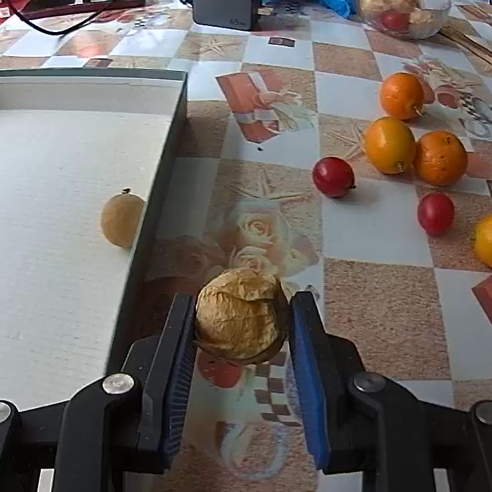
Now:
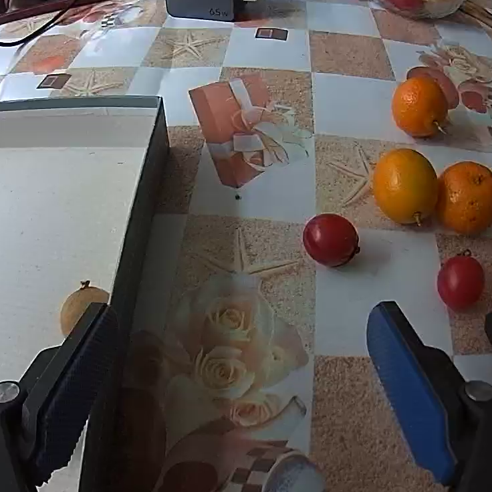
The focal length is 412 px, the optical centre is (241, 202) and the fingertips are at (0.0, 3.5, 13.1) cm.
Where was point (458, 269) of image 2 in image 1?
[433, 201]
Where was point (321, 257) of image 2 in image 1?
[326, 188]
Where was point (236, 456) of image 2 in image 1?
[263, 331]
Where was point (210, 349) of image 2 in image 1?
[241, 248]
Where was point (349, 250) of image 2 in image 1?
[348, 183]
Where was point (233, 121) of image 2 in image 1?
[253, 100]
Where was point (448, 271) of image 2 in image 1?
[426, 203]
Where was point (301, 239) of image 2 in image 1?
[311, 176]
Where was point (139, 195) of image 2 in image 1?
[168, 142]
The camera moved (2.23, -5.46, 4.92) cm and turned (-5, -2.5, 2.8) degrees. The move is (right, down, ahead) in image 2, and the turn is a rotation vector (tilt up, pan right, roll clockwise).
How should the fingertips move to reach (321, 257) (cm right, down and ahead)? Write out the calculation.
In image 1: (326, 188)
Lens distortion: small
Without the rotation = (326, 188) rotated by (5, 2.5, -2.8) degrees = (344, 147)
Disparity in y = 147 − 257 = -110 px
Pixels from centre = 147 − 202 = -55 px
Depth = (focal length × move down − pixels from centre × move ahead) / disparity = (412 × (-5.46) − (-55) × 4.92) / (-110) = (-2249.52 − (-270.6)) / (-110) = -1978.92 / (-110) = 18.0 cm
Right of the camera = (x − centre x) × depth / focal length = (321 − 241) × 18.0 / 412 = 3.5 cm
Down from the camera = (y − centre y) × depth / focal length = (257 − 202) × 18.0 / 412 = 2.4 cm
Offset = (right, down, depth) − fingertips = (3.5, 2.4, 18.0) − (0.0, 3.5, 13.1) = (3.5, -1.1, 4.9) cm
Between the fingers? no
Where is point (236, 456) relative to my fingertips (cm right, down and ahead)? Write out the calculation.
In image 1: (263, 331)
Lens distortion: too large to triangulate
Depth by eye ≈ 13.3 cm
Right of the camera ≈ -0.2 cm
Down from the camera ≈ 9.5 cm
Offset = (right, down, depth) − fingertips = (-0.2, 9.5, 13.3) − (0.0, 3.5, 13.1) = (-0.2, 6.0, 0.2) cm
Between the fingers? no
